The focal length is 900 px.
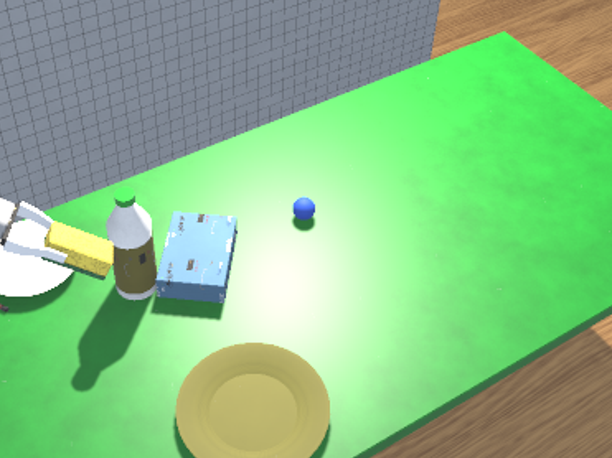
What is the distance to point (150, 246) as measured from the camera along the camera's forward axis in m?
1.370

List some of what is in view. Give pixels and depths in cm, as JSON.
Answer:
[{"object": "plate", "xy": [253, 411], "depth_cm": 130.4}, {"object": "box", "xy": [197, 257], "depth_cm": 144.0}, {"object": "sponge", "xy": [80, 251], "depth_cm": 113.3}]

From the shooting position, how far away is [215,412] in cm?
129.9

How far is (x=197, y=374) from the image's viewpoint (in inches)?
52.28

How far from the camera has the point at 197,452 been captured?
124.4 cm

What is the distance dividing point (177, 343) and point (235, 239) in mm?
218

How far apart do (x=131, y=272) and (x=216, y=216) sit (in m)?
0.192

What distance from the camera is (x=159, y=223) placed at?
1.546 m

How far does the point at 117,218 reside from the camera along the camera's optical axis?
1316mm

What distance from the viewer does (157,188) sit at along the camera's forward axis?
1.602 metres

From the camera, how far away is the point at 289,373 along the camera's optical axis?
4.403ft

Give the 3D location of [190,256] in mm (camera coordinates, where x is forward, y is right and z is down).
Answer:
(1442, -186, 44)

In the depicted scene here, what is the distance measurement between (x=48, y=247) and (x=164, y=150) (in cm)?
85.1

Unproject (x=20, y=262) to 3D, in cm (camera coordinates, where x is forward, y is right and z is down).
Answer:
(146.8, -47.0, 5.6)
